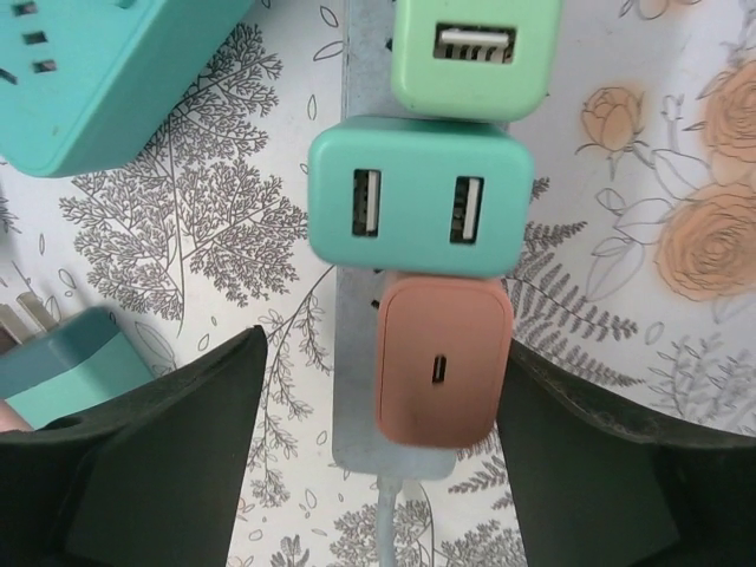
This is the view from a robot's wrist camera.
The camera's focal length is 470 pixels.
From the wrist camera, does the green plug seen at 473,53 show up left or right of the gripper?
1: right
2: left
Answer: 1
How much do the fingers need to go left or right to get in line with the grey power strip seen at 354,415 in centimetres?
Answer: Left by 0.7 cm.
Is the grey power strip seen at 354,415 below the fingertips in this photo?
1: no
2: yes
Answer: 2
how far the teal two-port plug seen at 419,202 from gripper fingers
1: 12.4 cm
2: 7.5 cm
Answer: 2
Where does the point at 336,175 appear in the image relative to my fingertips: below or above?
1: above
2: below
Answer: 1
